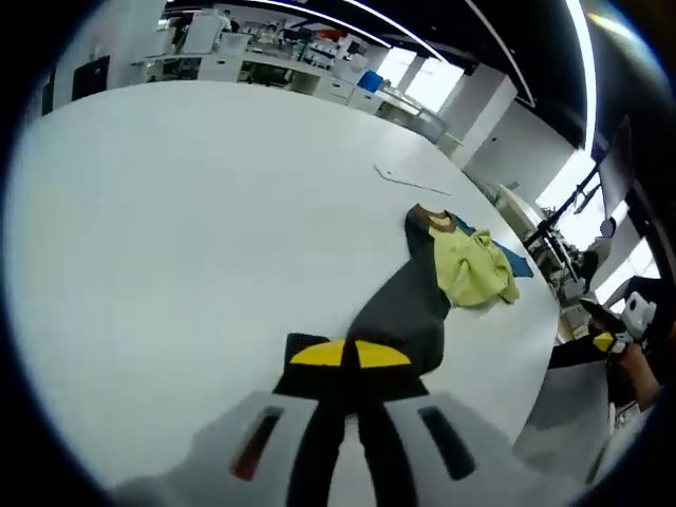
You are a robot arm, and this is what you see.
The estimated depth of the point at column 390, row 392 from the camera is 6.7 centimeters.
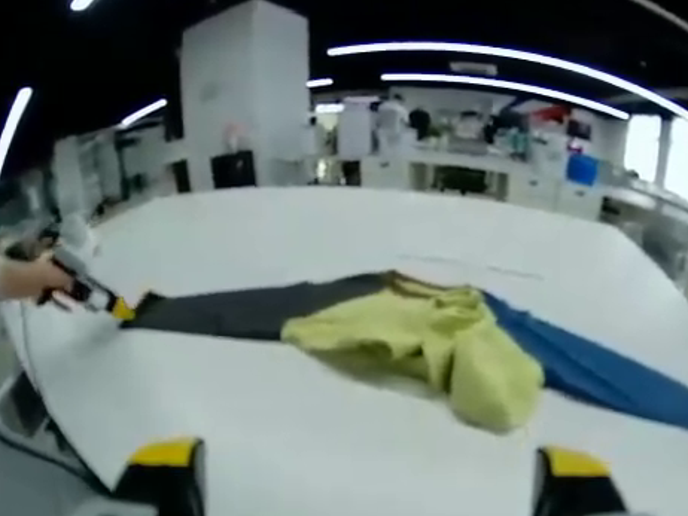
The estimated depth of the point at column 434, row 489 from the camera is 18.7 centimeters.
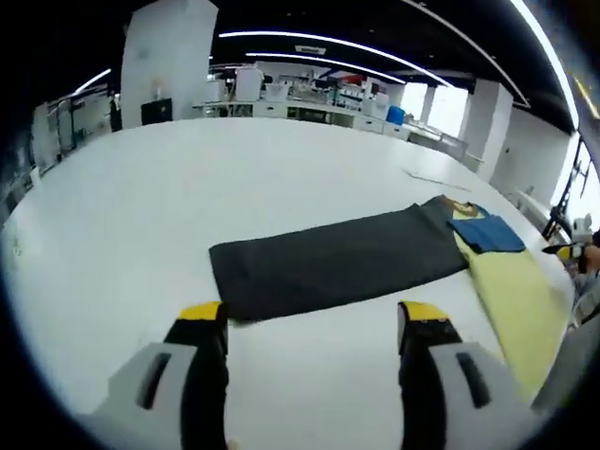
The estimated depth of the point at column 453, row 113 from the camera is 369.9 centimeters.
